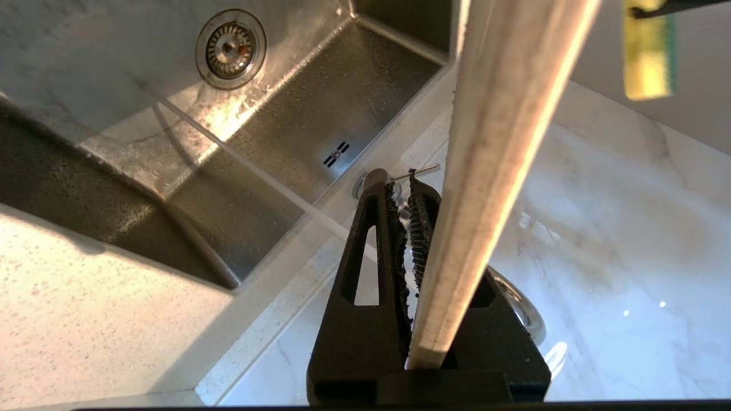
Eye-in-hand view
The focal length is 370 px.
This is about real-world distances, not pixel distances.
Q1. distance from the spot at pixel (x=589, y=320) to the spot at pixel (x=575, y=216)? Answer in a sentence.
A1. It's about 0.182 metres.

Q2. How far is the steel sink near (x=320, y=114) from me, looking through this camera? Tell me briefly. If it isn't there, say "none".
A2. About 0.622 metres from the camera.

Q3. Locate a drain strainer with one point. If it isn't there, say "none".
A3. (x=231, y=47)

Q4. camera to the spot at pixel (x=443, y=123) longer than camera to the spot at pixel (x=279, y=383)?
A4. Yes

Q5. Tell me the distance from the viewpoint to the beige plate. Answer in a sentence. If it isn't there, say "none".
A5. none

